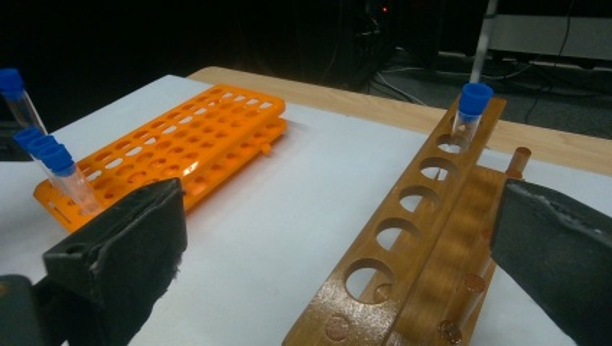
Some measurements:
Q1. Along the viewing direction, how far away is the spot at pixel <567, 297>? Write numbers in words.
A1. seven centimetres

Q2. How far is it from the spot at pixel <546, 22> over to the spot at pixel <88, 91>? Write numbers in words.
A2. one hundred seventy-five centimetres

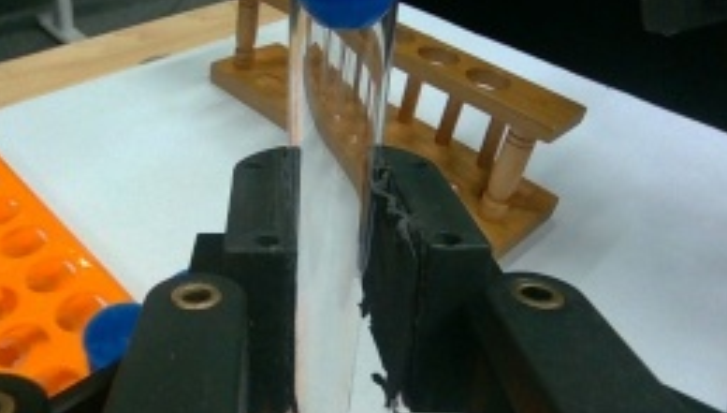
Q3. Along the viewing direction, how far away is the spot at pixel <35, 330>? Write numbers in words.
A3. nineteen centimetres

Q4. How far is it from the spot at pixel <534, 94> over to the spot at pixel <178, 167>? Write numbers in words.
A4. twenty centimetres

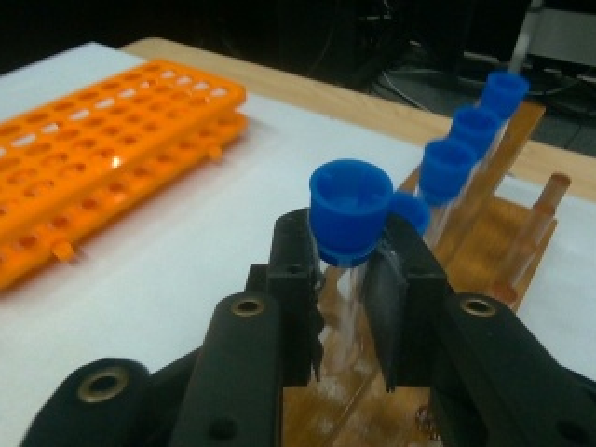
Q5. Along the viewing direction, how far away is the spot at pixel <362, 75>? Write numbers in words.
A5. one hundred seventy-three centimetres

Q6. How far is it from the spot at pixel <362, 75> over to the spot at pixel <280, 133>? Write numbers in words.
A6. one hundred forty-nine centimetres

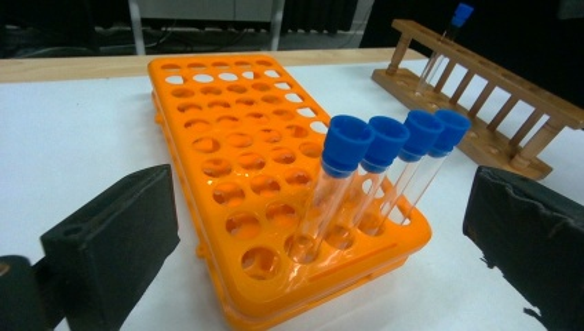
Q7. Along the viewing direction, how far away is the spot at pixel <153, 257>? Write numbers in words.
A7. seven centimetres

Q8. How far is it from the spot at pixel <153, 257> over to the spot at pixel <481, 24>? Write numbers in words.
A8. one hundred twenty-one centimetres

